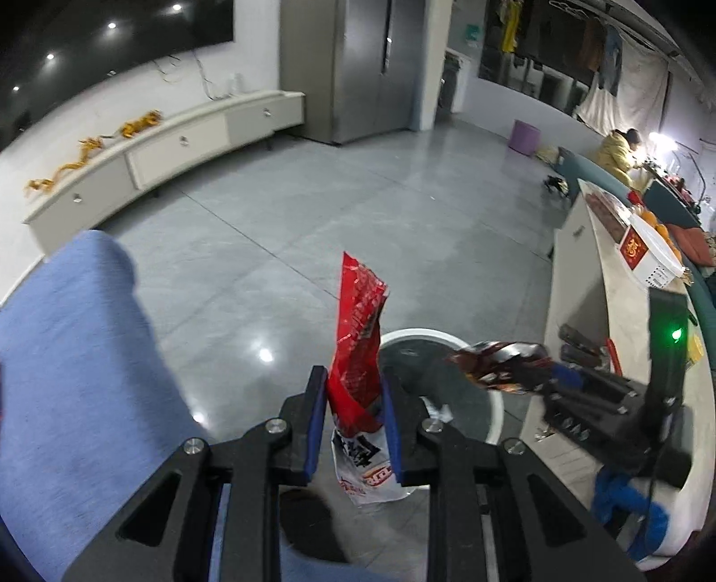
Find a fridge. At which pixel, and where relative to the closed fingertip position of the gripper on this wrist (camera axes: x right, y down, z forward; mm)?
[358, 67], offset (25, -1526, 1147)

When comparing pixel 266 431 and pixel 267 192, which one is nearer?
pixel 266 431

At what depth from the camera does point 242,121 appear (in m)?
1.28

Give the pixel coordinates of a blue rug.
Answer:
[76,357]

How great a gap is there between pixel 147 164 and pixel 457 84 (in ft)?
10.64

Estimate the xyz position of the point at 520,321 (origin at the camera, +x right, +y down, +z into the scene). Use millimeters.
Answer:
(569, 68, 818)

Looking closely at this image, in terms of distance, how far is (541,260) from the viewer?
1067 millimetres

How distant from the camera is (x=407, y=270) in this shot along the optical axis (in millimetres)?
926

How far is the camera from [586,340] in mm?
560

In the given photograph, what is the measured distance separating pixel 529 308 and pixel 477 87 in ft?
11.11

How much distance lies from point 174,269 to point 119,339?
84.6 cm

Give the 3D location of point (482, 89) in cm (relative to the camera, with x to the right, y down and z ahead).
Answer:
(165.6, -274.7, 248.0)

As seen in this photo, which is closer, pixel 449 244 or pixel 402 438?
pixel 402 438

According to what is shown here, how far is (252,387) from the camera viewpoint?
0.62 m

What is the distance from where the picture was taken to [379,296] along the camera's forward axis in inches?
4.42

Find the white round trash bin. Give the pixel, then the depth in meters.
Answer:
[495,429], 0.336 meters

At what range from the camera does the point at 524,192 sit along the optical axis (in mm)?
1574

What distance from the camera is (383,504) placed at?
1.544 feet

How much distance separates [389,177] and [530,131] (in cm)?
224.6

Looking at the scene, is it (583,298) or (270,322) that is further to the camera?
(270,322)
